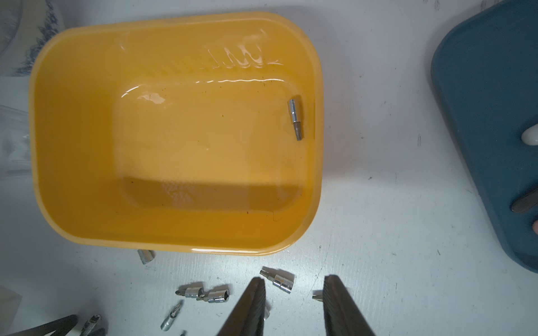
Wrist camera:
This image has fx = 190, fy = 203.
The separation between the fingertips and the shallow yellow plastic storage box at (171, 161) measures 7 inches.
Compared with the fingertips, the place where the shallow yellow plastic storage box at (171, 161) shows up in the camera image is higher.
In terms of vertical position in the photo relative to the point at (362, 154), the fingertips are further down.
